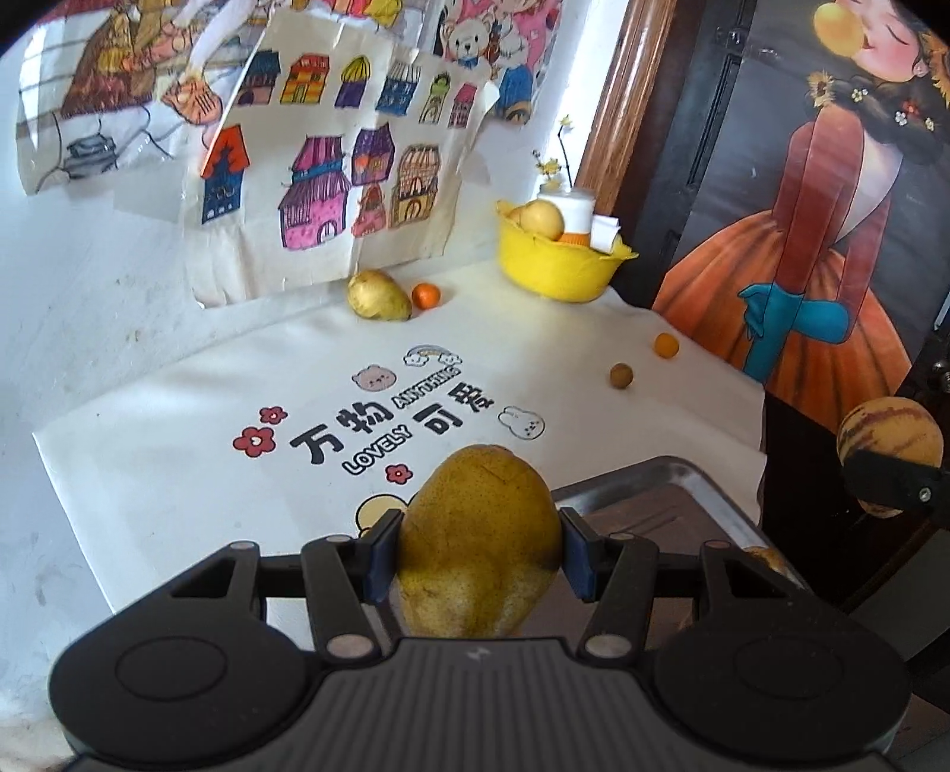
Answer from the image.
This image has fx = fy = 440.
distance from camera to the white cloth? (Unit: inches) 9.8
From this photo, how wide is the pear? (Unit: inches) 2.5
So how far away from us is the yellow mango in this picture? (Unit: inches) 4.6
Along the viewing direction, how far away is the steel tray? (Unit: inches) 13.7
